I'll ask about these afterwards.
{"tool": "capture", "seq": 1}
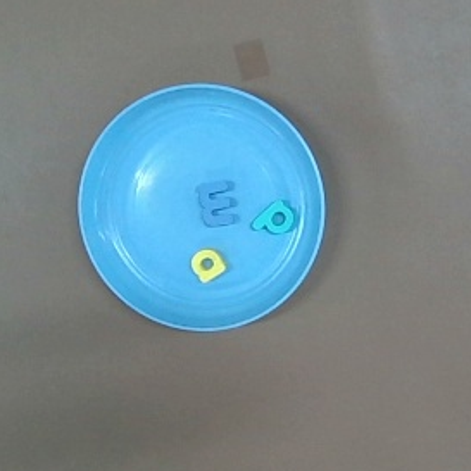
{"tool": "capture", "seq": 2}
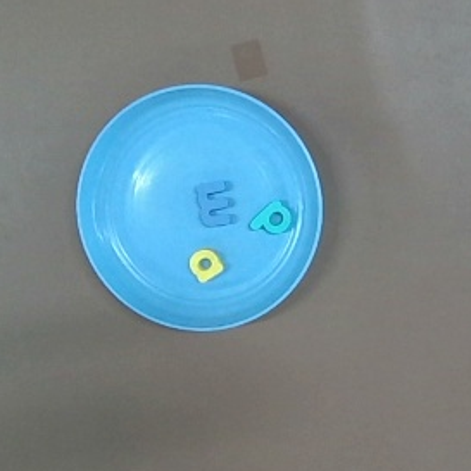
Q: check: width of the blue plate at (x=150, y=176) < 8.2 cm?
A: no
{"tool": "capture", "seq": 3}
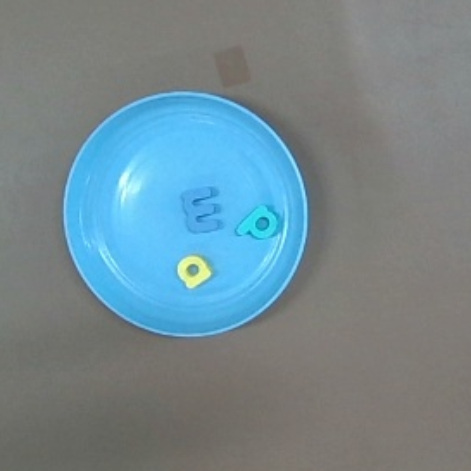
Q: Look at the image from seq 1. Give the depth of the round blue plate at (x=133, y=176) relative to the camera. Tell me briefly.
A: 55.1 cm, roughly.
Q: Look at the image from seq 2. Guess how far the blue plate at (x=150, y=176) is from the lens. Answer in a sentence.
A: It's 55.4 cm away.
